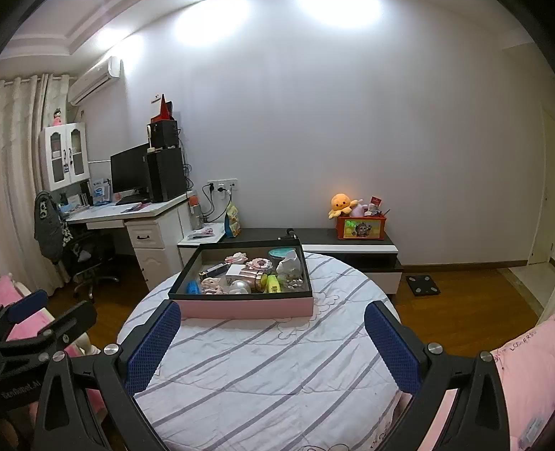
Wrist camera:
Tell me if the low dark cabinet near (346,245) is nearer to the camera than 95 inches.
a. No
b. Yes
b

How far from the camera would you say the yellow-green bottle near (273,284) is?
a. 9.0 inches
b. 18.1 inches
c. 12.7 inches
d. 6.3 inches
b

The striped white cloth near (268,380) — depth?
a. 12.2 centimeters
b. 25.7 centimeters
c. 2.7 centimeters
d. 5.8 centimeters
b

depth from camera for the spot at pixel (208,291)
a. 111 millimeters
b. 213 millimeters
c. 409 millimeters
c

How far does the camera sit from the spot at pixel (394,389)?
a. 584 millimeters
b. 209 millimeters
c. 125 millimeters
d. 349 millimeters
b

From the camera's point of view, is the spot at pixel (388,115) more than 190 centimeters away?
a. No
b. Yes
a

